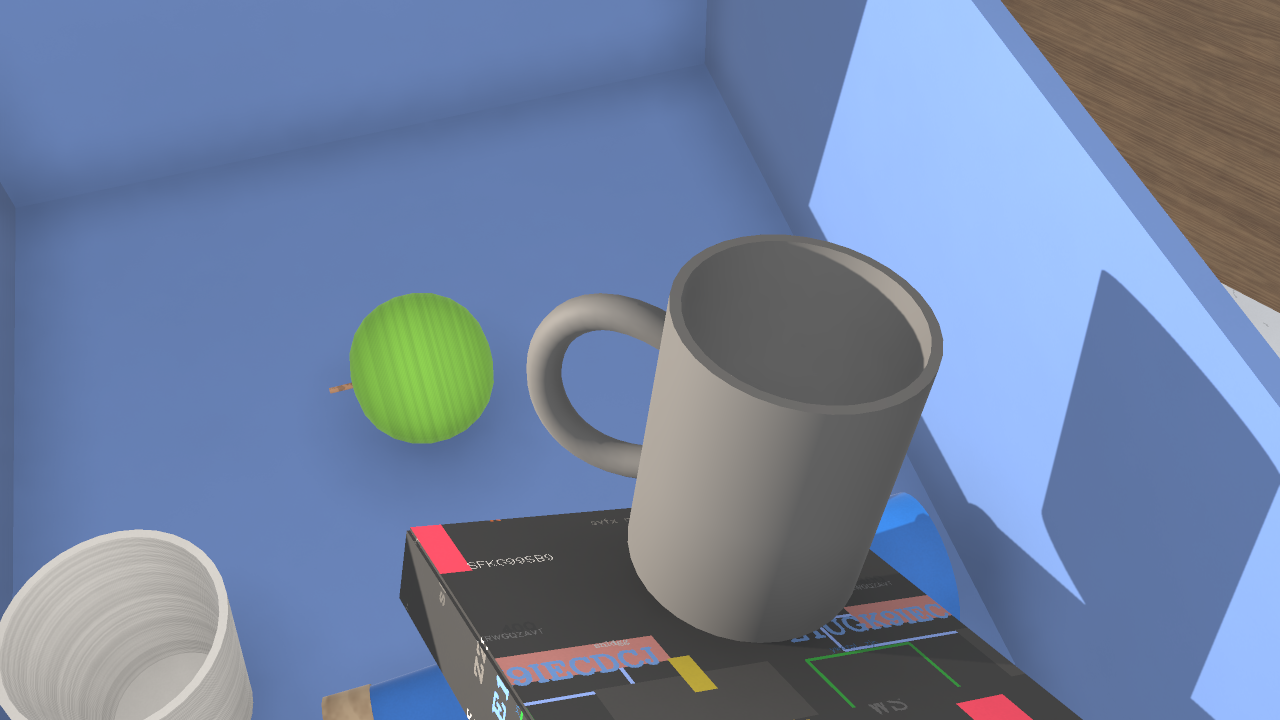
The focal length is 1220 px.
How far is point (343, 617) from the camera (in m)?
0.500
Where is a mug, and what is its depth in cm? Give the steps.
Location: (741, 458)
Endpoints: (530, 344), (893, 484)
Span in the image = sqrt((893 - 530)^2 + (484 - 344)^2) = 389 px
Physical span ≈ 10.3 cm
Distance = focal length * physical span / span in the image = 1220 * 10.3 / 389 = 32.3 cm
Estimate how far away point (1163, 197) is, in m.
1.712
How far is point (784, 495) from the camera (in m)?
0.299
